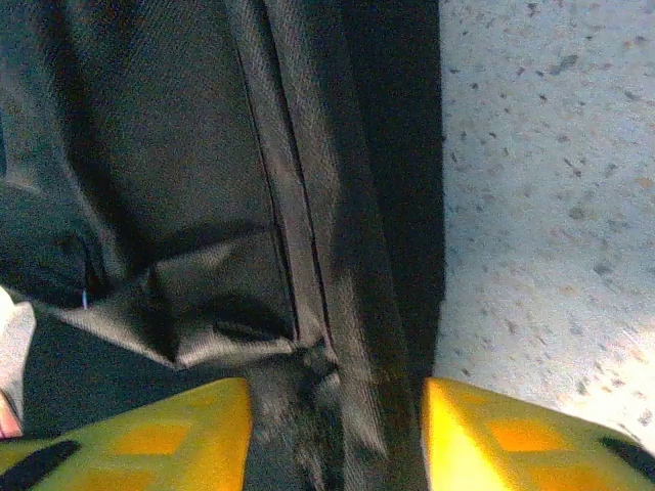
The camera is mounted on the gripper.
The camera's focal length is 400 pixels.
Q: Looking at this photo, what's the depth of the spot at pixel (580,263), in inches?
A: About 4.6 in
Q: Are the camera and the spot at pixel (203,413) separated by more than 2 in? (Y/N)
A: Y
Q: Depth-wise, which is further back, the spot at pixel (329,139) or the spot at pixel (468,377)?
A: The spot at pixel (468,377)
Q: Say the depth of the spot at pixel (439,17). I need it in inches.
A: About 5.4 in
Q: Is it the case that the spot at pixel (425,73) is closer to the camera than the spot at pixel (618,415)? (Y/N)
A: N
Q: Straight-line distance, the spot at pixel (203,413) to the spot at pixel (439,17), in inches?
A: About 5.6 in
